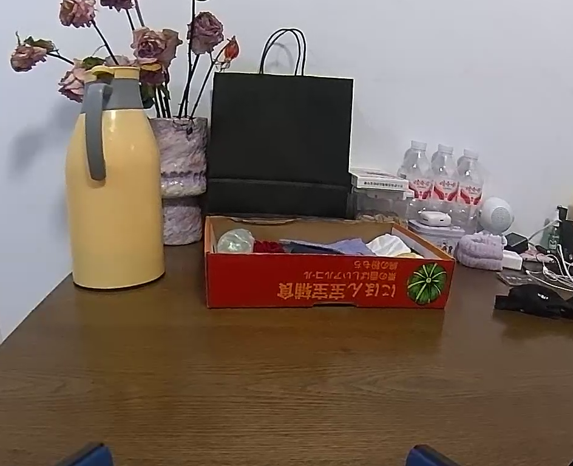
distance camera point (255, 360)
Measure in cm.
Somewhere near 41.2 cm.
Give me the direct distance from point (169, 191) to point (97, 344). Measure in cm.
Around 39.2 cm, point to point.
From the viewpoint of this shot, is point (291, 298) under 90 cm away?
Yes
